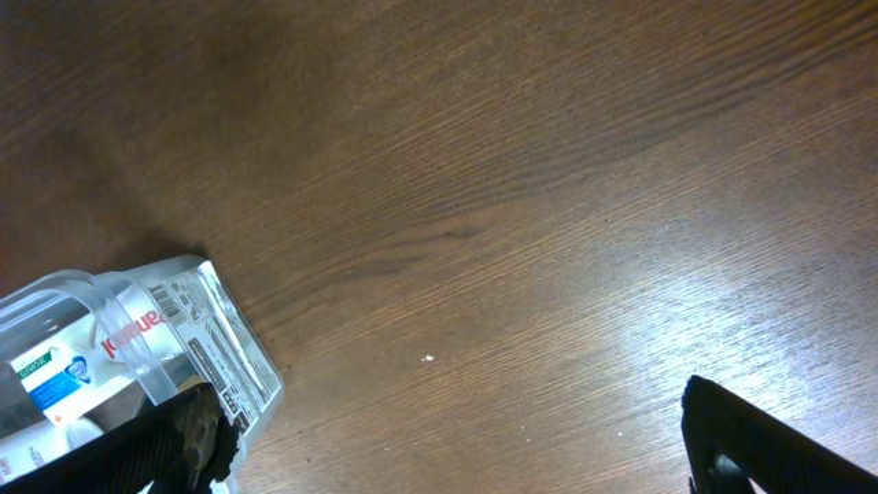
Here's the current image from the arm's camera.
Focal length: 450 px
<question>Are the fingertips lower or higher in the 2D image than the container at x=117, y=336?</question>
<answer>lower</answer>
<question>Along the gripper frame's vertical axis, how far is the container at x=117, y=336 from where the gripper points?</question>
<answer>1.7 inches down</answer>
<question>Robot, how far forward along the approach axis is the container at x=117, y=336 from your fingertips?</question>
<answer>3.2 inches</answer>
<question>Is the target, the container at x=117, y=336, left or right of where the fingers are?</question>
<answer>left</answer>
